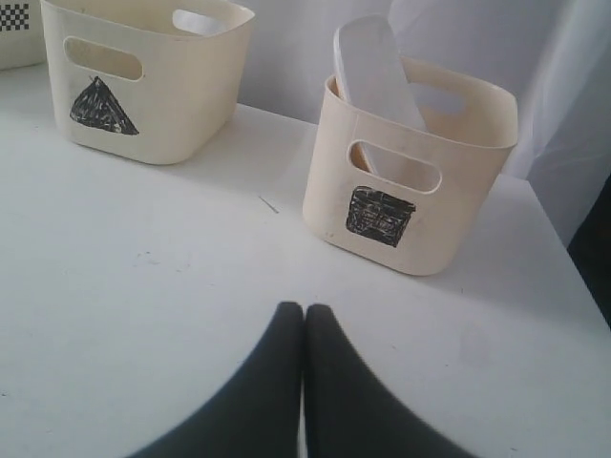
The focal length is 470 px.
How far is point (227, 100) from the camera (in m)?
0.62
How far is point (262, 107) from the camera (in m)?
0.82
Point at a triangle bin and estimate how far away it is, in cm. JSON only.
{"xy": [143, 75], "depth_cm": 45.7}
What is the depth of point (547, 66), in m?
0.71
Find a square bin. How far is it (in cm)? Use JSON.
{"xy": [410, 181], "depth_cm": 43.5}
